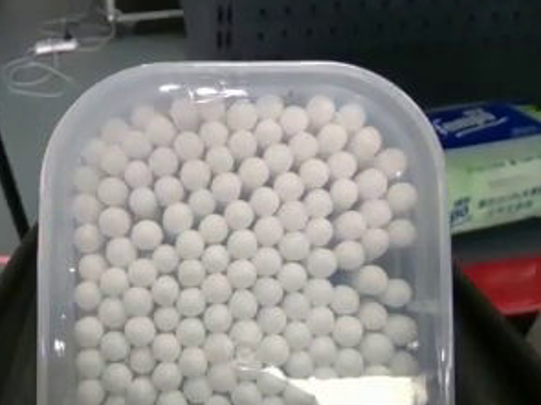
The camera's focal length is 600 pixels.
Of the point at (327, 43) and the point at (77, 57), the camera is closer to the point at (327, 43).
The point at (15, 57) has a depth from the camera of 2.3 metres.
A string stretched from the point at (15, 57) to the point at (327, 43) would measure 2.0 metres.
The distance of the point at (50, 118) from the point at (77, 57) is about 0.4 metres.
